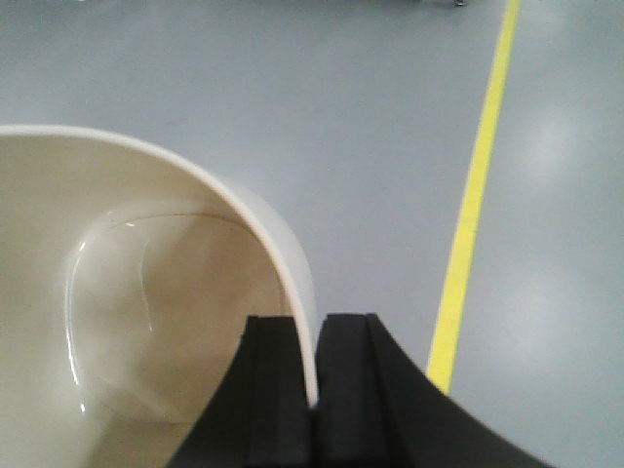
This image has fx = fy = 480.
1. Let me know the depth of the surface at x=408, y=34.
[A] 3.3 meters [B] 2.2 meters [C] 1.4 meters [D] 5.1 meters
B
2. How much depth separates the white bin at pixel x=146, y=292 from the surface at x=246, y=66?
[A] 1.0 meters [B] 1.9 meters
B
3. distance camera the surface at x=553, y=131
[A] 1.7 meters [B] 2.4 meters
A
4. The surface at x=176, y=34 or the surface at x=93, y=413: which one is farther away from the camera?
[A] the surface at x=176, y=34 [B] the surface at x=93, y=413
A
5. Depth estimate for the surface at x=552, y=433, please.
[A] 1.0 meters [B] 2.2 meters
A
